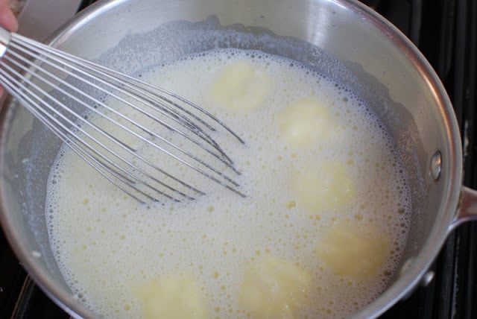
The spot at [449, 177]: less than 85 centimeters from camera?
yep
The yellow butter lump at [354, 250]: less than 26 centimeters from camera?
nope
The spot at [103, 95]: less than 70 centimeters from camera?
yep
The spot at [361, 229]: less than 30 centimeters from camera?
nope
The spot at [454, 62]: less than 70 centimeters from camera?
yep
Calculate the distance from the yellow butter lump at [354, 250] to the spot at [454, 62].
Taking depth into account, the yellow butter lump at [354, 250] and the spot at [454, 62] are 138 millimeters apart.
